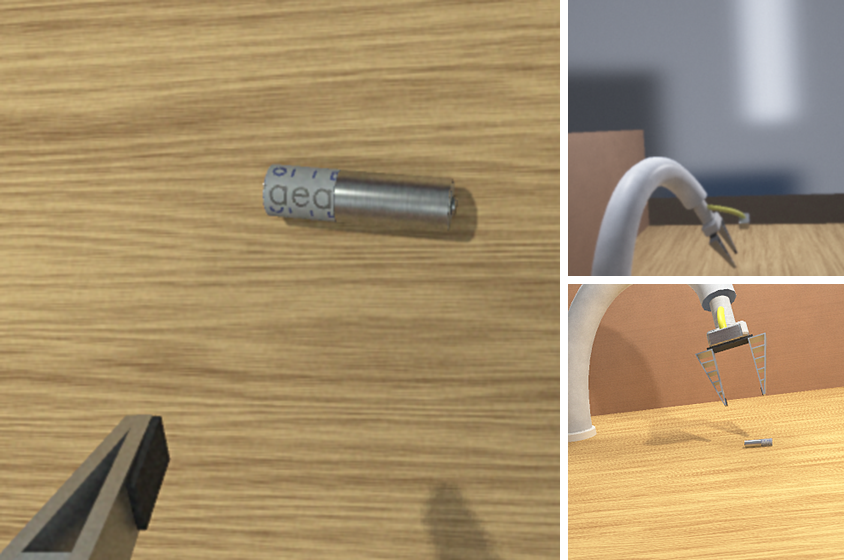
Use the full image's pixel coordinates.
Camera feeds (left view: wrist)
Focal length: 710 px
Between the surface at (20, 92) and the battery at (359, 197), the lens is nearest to the battery at (359, 197).
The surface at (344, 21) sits 19.5cm from the camera.
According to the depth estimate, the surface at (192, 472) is 21.6cm from the camera.
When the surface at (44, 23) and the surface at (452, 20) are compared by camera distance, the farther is the surface at (44, 23).
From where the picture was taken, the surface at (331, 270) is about 20.0cm away.
